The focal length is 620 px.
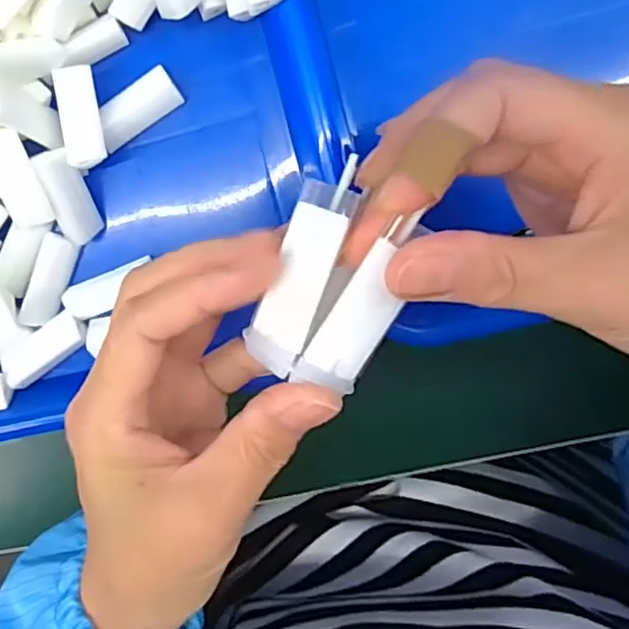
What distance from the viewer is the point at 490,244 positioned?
18.7 cm

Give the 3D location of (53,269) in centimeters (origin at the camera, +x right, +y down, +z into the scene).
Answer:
(-12.8, -2.2, 28.3)

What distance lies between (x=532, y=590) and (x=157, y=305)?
0.577 ft

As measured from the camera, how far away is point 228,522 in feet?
0.68

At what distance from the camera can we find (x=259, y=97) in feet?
0.93

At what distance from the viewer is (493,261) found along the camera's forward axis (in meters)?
0.19

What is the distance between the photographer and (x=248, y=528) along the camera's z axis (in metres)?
0.37

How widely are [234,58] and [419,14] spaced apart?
0.286ft

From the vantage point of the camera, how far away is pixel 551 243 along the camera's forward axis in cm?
19.0

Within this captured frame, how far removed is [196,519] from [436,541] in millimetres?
137

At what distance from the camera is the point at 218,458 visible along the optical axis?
0.21 m

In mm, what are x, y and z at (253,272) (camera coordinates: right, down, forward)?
(-20, -14, 191)

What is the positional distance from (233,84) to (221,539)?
0.641ft

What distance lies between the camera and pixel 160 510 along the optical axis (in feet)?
0.68

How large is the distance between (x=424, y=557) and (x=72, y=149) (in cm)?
23.6

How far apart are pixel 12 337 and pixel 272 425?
0.553 ft

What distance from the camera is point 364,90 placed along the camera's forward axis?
0.29 m

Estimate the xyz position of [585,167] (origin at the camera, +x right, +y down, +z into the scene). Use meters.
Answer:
(0.074, -0.044, 0.190)
